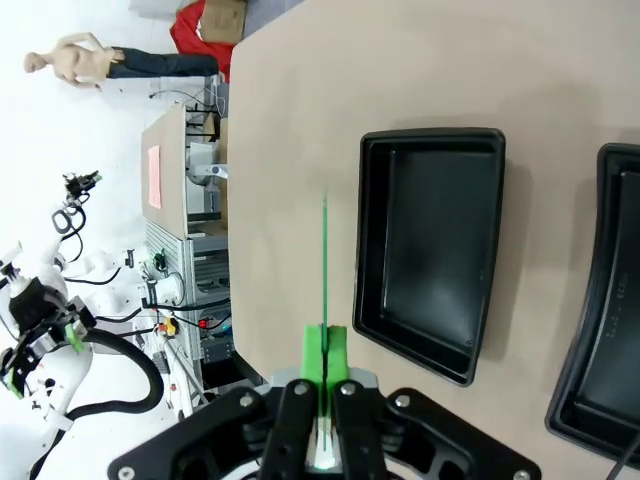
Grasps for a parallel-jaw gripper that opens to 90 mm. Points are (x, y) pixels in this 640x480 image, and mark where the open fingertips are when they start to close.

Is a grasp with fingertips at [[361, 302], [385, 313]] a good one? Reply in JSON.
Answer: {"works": false, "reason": "off_balance"}

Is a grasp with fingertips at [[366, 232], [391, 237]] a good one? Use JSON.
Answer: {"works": true}

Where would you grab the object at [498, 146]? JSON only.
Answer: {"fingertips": [[473, 251], [535, 221]]}

